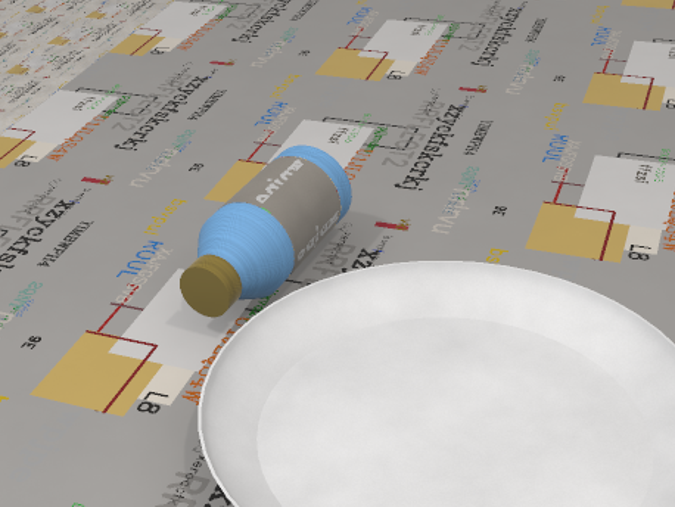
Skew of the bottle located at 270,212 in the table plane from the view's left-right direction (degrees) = 64
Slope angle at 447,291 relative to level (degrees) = 34
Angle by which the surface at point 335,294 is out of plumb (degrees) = 47
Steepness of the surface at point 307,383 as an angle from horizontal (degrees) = 0
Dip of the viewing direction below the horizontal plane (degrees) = 32
